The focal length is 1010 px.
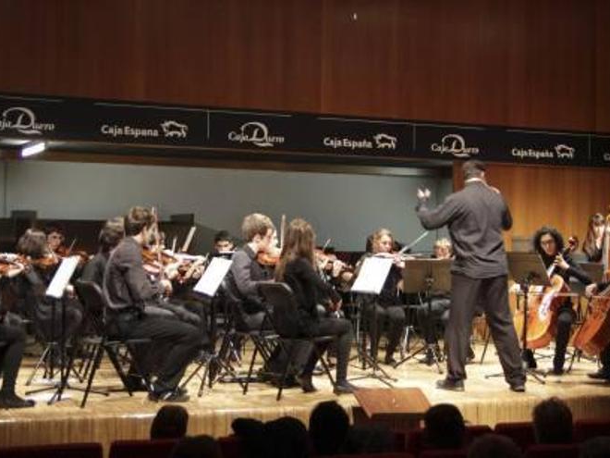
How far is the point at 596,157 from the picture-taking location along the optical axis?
45.4ft

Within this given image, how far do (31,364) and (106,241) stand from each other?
250 centimetres

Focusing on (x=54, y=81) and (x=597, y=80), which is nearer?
(x=54, y=81)

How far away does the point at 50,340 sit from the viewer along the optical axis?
8276 millimetres

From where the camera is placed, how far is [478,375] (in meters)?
8.88

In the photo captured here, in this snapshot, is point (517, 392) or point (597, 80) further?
point (597, 80)

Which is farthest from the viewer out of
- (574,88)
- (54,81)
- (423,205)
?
(574,88)

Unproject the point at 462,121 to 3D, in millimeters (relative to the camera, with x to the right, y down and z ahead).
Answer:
(2085, -1418, 13315)

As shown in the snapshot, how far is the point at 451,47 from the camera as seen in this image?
526 inches

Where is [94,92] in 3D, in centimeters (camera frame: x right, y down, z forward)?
(-241, -155, 1161)

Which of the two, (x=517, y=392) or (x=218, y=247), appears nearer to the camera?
(x=517, y=392)

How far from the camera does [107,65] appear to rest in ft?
38.5

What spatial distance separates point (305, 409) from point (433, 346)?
3124 mm

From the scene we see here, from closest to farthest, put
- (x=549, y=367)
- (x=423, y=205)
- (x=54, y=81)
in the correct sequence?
(x=423, y=205)
(x=549, y=367)
(x=54, y=81)

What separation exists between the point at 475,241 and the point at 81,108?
572 cm

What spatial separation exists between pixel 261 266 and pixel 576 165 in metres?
6.54

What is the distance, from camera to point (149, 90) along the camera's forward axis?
1186 cm

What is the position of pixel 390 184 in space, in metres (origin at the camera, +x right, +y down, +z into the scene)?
(1.27, -0.66, 15.00)

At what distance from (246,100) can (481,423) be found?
6.26 m

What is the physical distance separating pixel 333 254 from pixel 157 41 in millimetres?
3719

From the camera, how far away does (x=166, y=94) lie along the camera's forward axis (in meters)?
11.9

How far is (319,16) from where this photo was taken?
12726 millimetres

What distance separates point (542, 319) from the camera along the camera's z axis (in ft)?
29.9
